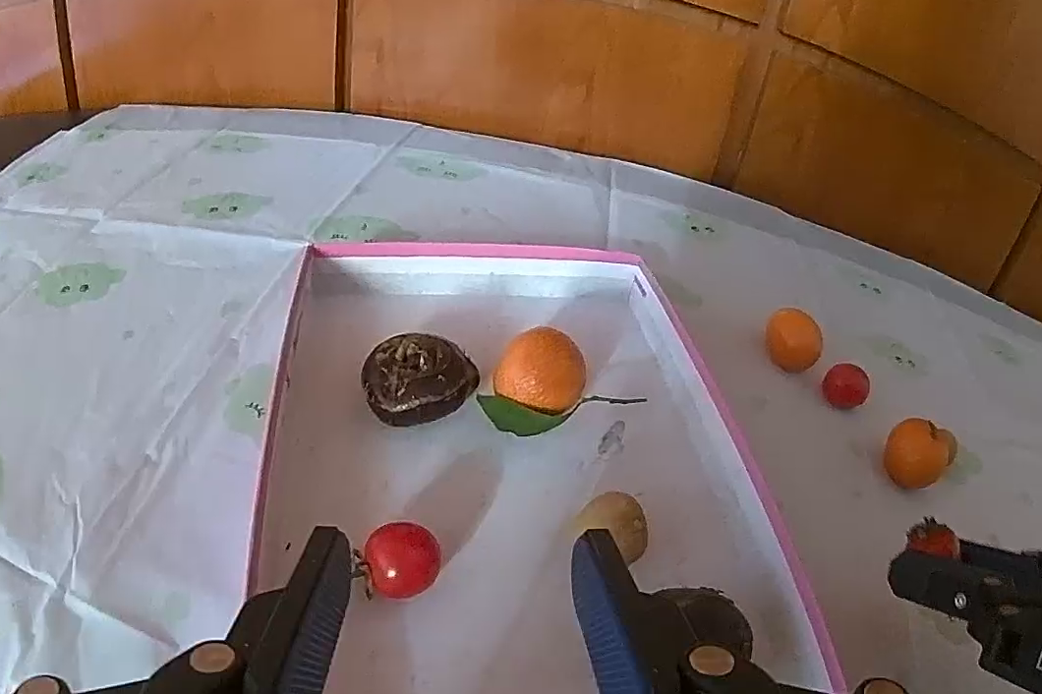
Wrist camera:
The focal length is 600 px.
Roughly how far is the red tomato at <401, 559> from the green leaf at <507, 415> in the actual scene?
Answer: Roughly 88 mm
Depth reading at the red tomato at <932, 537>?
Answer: Roughly 174 mm
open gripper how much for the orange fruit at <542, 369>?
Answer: Roughly 38 mm
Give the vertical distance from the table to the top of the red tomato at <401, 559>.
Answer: Roughly 25 mm
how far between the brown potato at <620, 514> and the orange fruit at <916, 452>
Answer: Roughly 193 mm
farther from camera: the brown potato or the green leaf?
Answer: The green leaf
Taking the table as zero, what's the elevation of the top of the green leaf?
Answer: Roughly 17 mm
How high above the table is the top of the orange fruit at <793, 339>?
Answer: Roughly 22 mm
